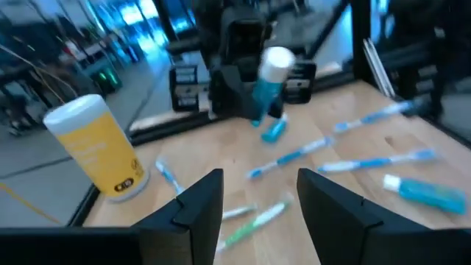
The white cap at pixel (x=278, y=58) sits 7.3 inches from the camera.
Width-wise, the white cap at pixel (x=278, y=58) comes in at 1.0 inches.
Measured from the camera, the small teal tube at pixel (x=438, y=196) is 12.2 inches away.
